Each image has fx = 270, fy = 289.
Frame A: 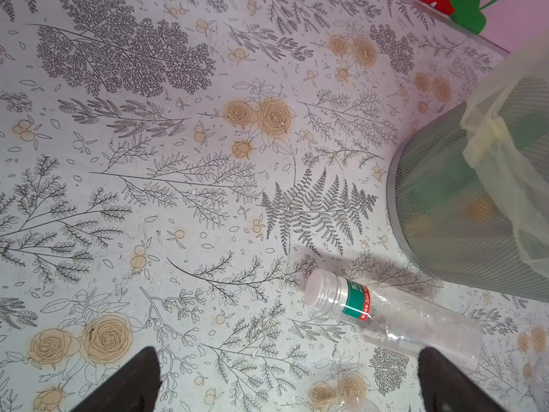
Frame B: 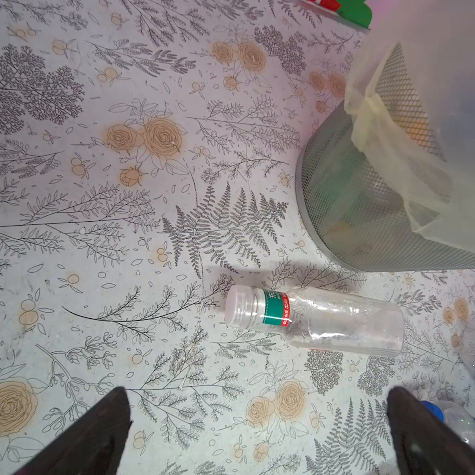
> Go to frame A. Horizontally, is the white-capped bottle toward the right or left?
Right
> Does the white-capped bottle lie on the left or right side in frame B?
Right
